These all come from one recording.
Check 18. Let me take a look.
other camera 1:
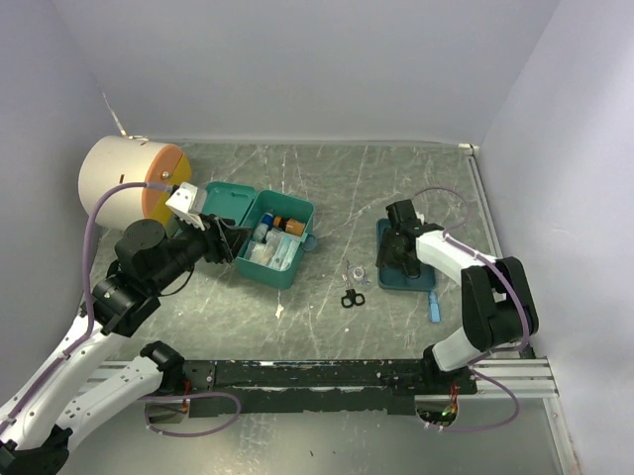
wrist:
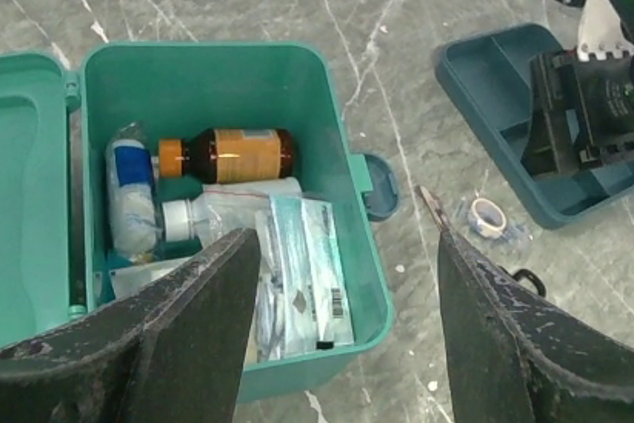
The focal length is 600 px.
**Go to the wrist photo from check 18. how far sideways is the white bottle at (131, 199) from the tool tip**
left by 0.165 metres

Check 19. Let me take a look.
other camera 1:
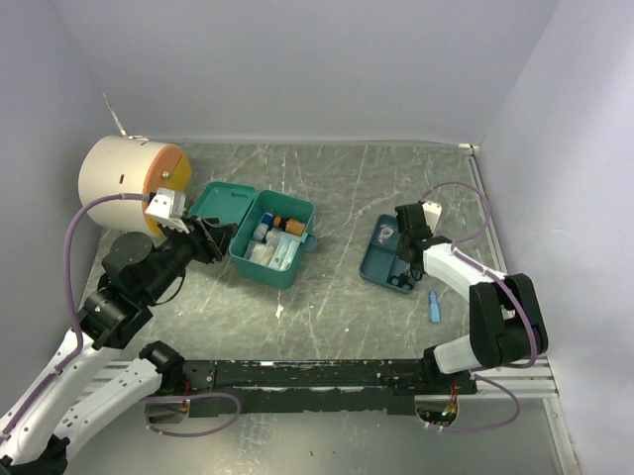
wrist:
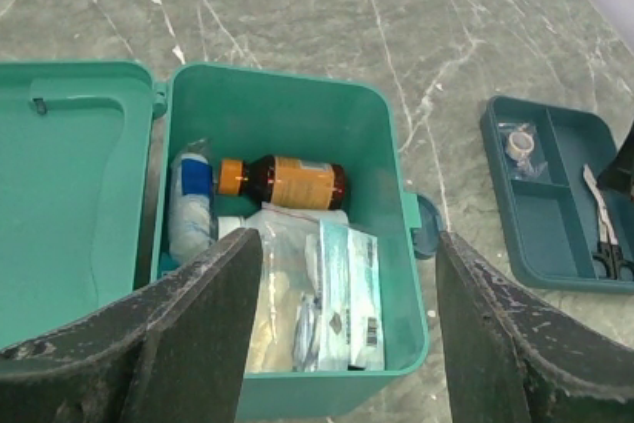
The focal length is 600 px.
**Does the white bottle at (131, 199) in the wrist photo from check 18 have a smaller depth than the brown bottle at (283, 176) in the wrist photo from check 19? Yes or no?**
yes

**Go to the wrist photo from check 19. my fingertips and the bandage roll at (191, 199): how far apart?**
0.315 metres

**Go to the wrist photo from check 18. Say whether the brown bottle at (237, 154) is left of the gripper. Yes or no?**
yes

